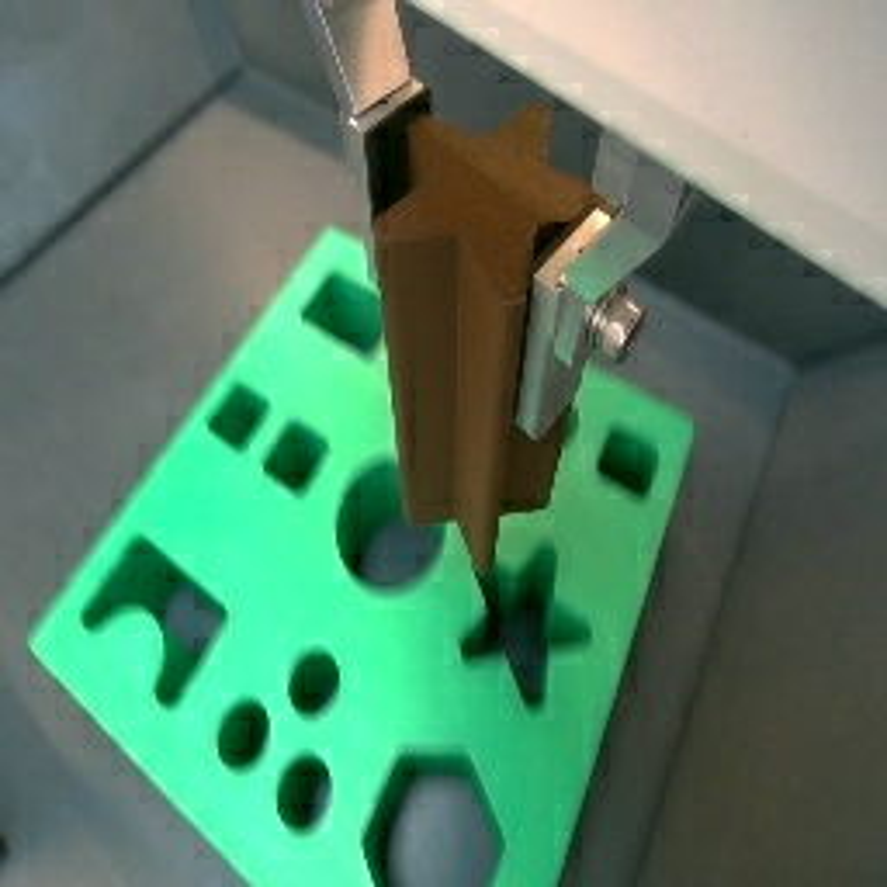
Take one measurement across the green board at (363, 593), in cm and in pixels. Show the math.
True size: about 22.9 cm
Opposite edges: (148, 479), (604, 721)
Apparent size = sqrt((604 - 148)^2 + (721 - 479)^2) = 516 px
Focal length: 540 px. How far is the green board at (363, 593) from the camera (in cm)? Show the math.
Depth = focal length * true size / apparent size = 540 * 22.9 / 516 = 24.0 cm
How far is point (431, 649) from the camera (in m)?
0.23
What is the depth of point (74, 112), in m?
0.43
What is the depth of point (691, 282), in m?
0.35
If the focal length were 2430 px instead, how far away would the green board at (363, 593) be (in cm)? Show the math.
Depth = focal length * true size / apparent size = 2430 * 22.9 / 516 = 107.8 cm
